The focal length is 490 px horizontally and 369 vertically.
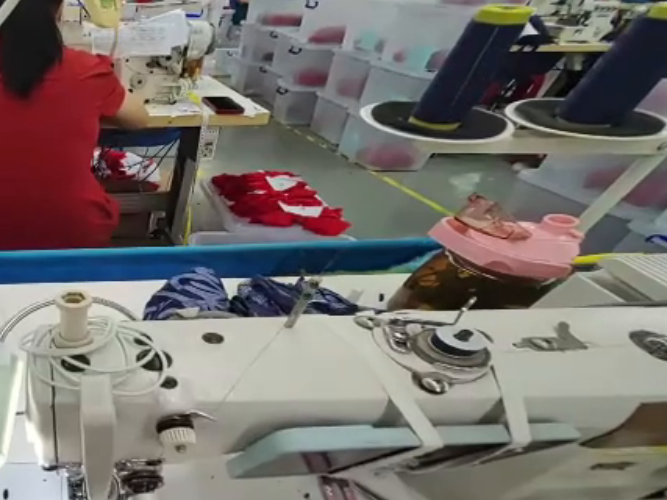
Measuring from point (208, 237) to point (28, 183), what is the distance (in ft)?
2.777

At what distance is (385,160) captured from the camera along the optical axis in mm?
3692

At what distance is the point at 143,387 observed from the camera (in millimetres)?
201

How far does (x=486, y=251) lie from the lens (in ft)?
1.813

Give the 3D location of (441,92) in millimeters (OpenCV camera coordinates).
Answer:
(75, -174, 547)

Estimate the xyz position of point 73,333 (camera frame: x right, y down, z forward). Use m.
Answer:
(-0.108, 0.047, 0.200)

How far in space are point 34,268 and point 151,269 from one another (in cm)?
17.5

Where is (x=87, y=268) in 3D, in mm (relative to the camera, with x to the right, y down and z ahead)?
(-330, 23, 665)

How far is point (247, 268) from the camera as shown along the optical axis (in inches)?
31.94

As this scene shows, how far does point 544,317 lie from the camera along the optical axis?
1.137ft

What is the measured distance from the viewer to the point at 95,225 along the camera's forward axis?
42.98 inches

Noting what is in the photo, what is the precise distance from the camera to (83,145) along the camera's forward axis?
954mm

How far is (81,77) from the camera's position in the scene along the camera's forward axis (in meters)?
0.895

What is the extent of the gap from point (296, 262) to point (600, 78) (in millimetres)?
404

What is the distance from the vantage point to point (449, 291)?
2.033 feet
